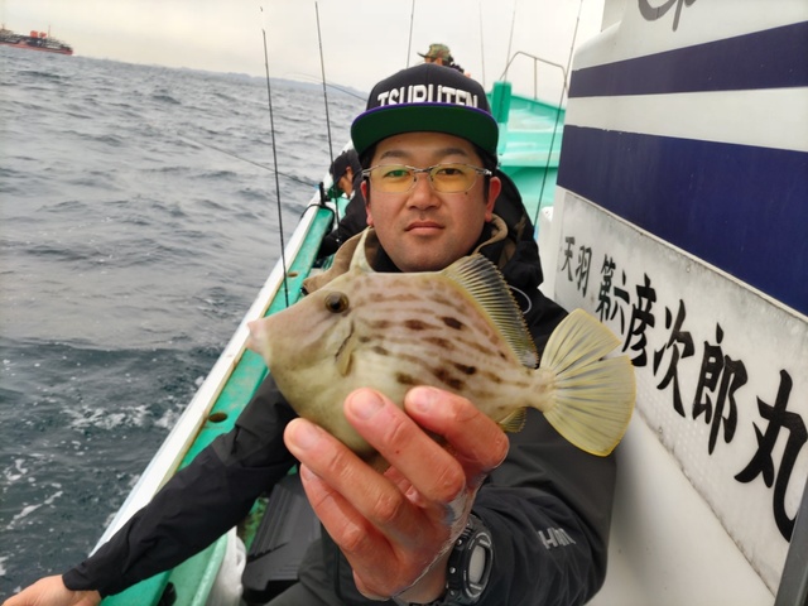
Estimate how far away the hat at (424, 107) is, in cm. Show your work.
Opposite edges: (350, 128), (498, 128)
True size ≈ 19.3 cm
Size in the image = 498 − 350 = 148 px
Focal length ≈ 610 px
Distance = focal length × true size ÷ size in the image = 610 × 19.3 ÷ 148 = 79.5 cm
